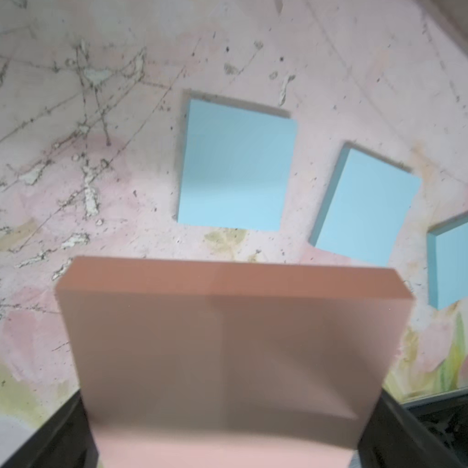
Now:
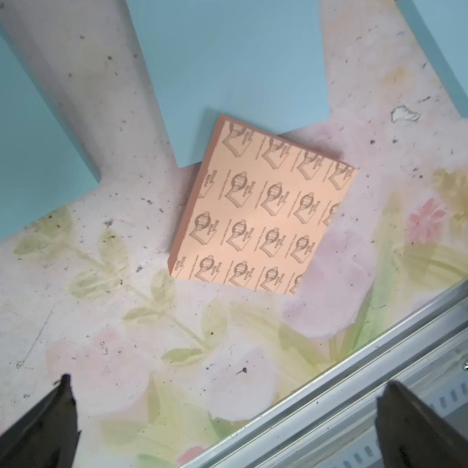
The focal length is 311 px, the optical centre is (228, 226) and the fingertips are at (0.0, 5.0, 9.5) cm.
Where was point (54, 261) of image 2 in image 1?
[217, 253]
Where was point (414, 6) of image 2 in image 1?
[435, 240]
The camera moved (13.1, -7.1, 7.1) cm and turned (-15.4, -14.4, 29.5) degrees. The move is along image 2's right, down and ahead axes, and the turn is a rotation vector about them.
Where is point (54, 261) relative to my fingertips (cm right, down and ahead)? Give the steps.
In image 1: (217, 253)
Lens distortion: small
With the camera's turn undone = (217, 253) rotated by (15.4, 14.4, -29.5) degrees = (287, 153)
Parallax in x = 287 - 54 = 233 px
Pixels from centre = 287 - 228 = 59 px
Depth = (focal length * move right - pixels from centre * move ahead) / parallax = (311 * 13.1 - 59 * 7.1) / 233 = (4074.1 - 418.9) / 233 = 3655.2 / 233 = 15.7 cm
Right of the camera = (x - centre x) * depth / focal length = (54 - 228) * 15.7 / 311 = -8.8 cm
Down from the camera = (y - centre y) * depth / focal length = (261 - 226) * 15.7 / 311 = 1.8 cm
From the fingertips = (right, down, depth) - fingertips = (-8.8, 1.8, 15.7) - (0.0, 5.0, 9.5) = (-8.8, -3.2, 6.2) cm
Would closing now pinch that exact spot? no
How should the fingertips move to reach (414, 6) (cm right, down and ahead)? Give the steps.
In image 1: (435, 240)
Lens distortion: small
With the camera's turn undone = (435, 240) rotated by (15.4, 14.4, -29.5) degrees = (543, -15)
Parallax in x = 543 - 414 = 129 px
Pixels from centre = 543 - 228 = 315 px
Depth = (focal length * move right - pixels from centre * move ahead) / parallax = (311 * 13.1 - 315 * 7.1) / 129 = (4074.1 - 2236.5) / 129 = 1837.6 / 129 = 14.2 cm
Right of the camera: about 8.5 cm
Down from the camera: about -9.4 cm
From the fingertips = (right, down, depth) - fingertips = (8.5, -9.4, 14.2) - (0.0, 5.0, 9.5) = (8.5, -14.4, 4.7) cm
Would closing now pinch that exact spot? no
